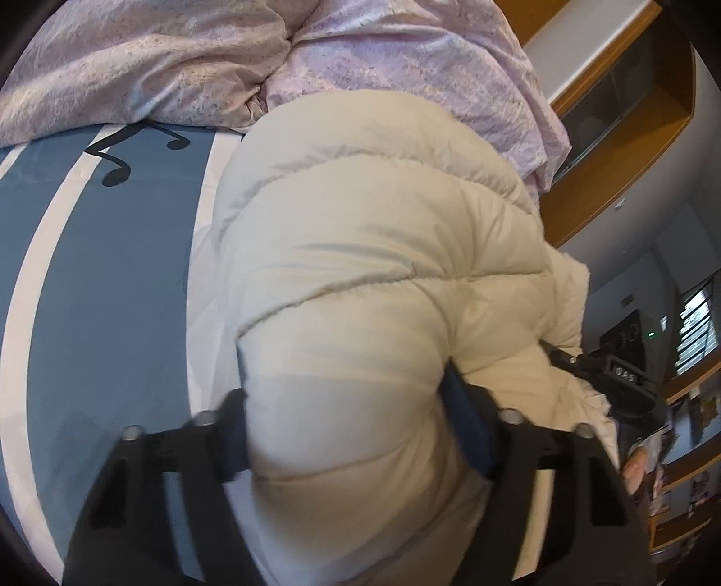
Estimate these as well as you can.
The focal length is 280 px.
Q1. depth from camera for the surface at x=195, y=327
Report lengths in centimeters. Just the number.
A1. 12.8

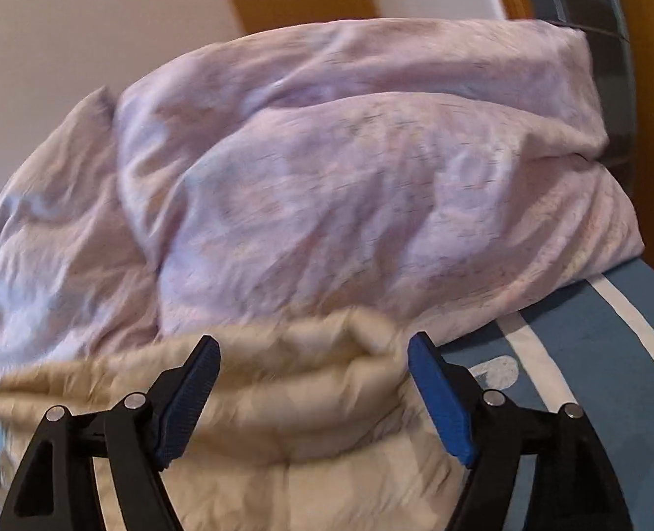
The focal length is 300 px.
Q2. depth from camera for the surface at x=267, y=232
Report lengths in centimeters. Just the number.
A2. 22.5

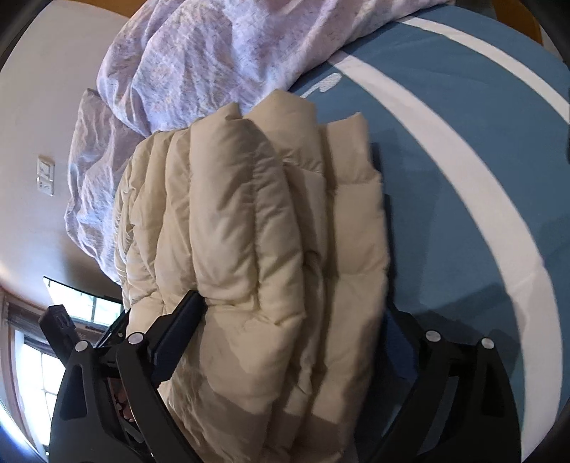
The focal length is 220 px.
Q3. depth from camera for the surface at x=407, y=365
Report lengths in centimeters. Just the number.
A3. 6.3

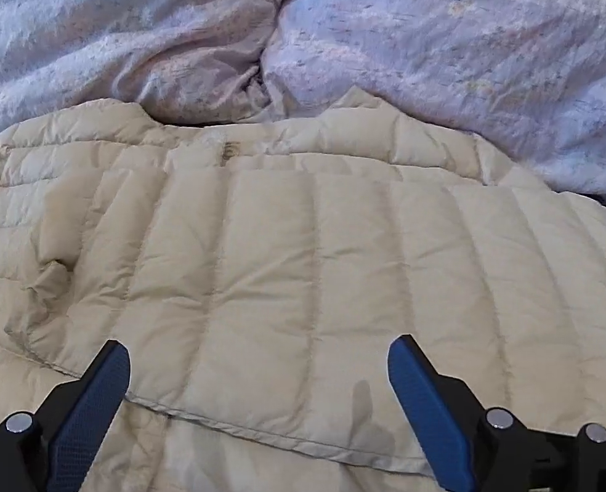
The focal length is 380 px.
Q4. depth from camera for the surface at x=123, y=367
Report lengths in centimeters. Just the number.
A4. 10.3

